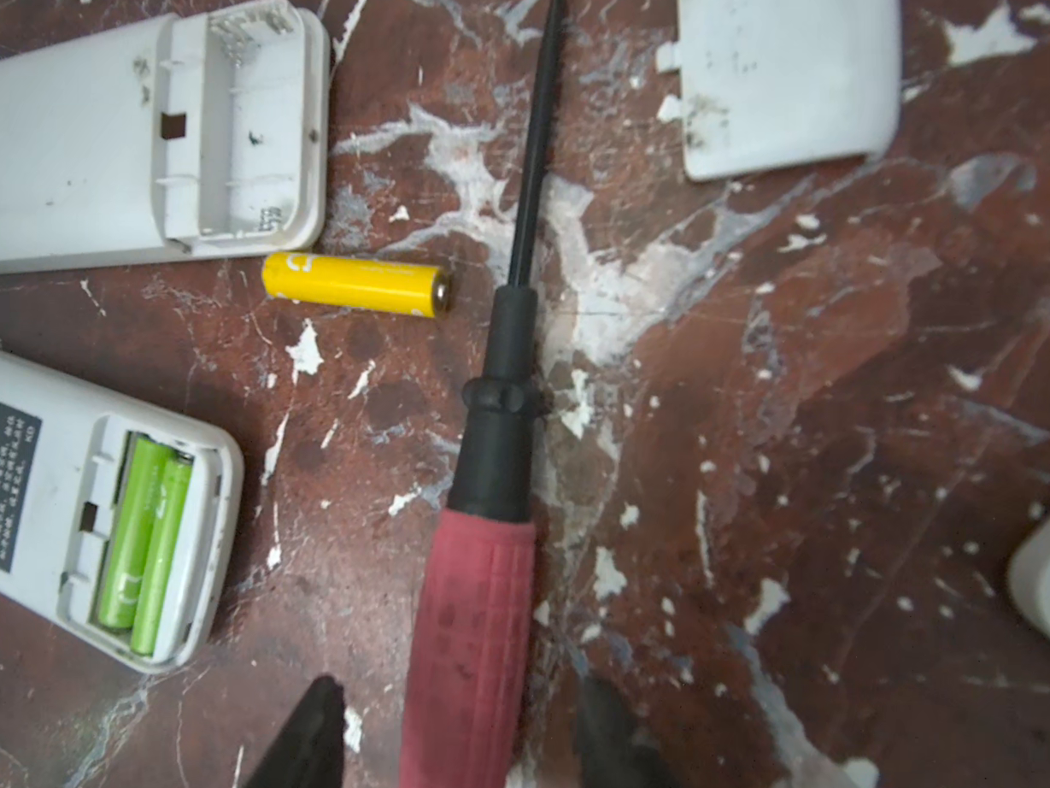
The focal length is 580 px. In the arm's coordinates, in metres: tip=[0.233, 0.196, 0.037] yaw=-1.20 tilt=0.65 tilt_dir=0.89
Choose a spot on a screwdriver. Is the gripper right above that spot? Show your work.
Screwdriver: pixel (466, 678)
Where the gripper would land: (464, 682)
Gap right in the picture ≈ 0.000 m
Gap up in the picture ≈ 0.000 m
Picture right, in the arm's axes = (cos(yaw), sin(yaw)) = (cos(-1.20), sin(-1.20)) = (0.362, -0.932)
Picture up, in the arm's axes = (-sin(yaw), cos(yaw)) = (0.932, 0.362)
Move = gap right × picture right + gap up × picture up = 0.000 × (0.362, -0.932) + 0.000 × (0.932, 0.362) = (0.000, 0.000) m
Target = tip + move = (0.233, 0.196) + (0.000, 0.000) = (0.233, 0.196) m
Distance to move = √(0.000² + 0.000²) = 0.000 m
Lined up (within 0.02 m)? 0.000 < 0.02, so yes
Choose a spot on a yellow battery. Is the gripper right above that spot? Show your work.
Yellow battery: pixel (300, 275)
Where the gripper would land: (464, 682)
Gap right in the picture ≈ -0.042 m
Gap up in the picture ≈ 0.074 m
Picture right, in the arm's axes = (cos(yaw), sin(yaw)) = (cos(-1.20), sin(-1.20)) = (0.362, -0.932)
Picture up, in the arm's axes = (-sin(yaw), cos(yaw)) = (0.932, 0.362)
Move = gap right × picture right + gap up × picture up = -0.042 × (0.362, -0.932) + 0.074 × (0.932, 0.362) = (0.054, 0.066) m
Target = tip + move = (0.233, 0.196) + (0.054, 0.066) = (0.287, 0.262) m
Distance to move = √(0.054² + 0.066²) = 0.085 m
Lined up (within 0.02 m)? 0.085 ≥ 0.02, so no
